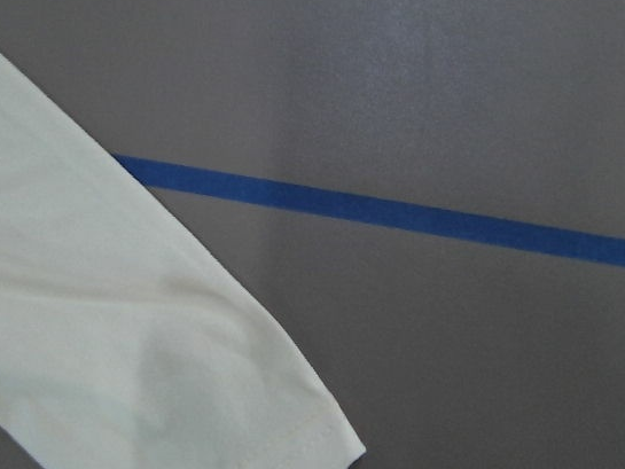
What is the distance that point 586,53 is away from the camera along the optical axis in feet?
0.656

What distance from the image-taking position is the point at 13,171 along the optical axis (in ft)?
0.666

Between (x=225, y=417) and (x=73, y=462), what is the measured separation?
0.054m

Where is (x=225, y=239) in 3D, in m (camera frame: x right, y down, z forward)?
(-0.032, 0.002, 0.195)

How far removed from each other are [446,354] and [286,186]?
0.274 ft

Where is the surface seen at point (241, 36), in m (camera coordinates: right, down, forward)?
(-0.028, -0.077, 0.208)

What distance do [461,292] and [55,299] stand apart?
0.144 metres

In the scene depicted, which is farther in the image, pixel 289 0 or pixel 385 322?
pixel 289 0

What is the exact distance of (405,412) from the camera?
0.595 feet

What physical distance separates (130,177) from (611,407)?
189mm

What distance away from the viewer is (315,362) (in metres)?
0.185

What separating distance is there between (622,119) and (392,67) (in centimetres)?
8.8

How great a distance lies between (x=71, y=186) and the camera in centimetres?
20.0

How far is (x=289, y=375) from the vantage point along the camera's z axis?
18.2 centimetres

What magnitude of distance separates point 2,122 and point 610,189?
0.230 metres

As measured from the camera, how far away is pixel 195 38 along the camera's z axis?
20.9 centimetres

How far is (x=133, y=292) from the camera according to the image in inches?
7.48

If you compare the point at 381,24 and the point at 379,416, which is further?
the point at 381,24

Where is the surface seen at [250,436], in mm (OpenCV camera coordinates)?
(-21, 68, 178)

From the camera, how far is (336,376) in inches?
7.26
